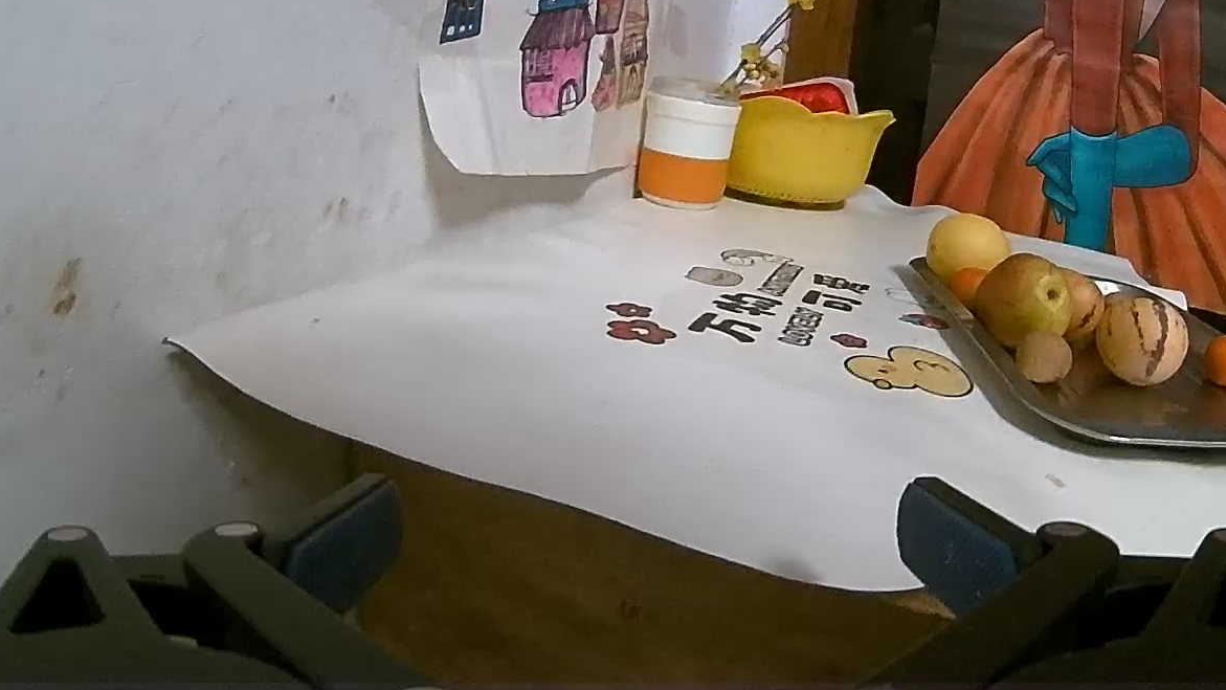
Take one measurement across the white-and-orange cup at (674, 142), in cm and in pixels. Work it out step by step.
Real size ≈ 7.7 cm
Opposite edges: (643, 137), (730, 152)
Apparent size = √((730 - 643)² + (152 - 137)²) = 88 px
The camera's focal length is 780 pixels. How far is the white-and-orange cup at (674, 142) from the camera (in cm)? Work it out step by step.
Distance from the camera = focal length × real size / apparent size = 780 × 7.7 / 88 = 68.2 cm
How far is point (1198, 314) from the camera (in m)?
0.964
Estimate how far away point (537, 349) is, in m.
0.314
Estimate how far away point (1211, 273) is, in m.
0.943
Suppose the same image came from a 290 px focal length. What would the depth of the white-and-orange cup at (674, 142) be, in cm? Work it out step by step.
Distance from the camera = focal length × real size / apparent size = 290 × 7.7 / 88 = 25.4 cm
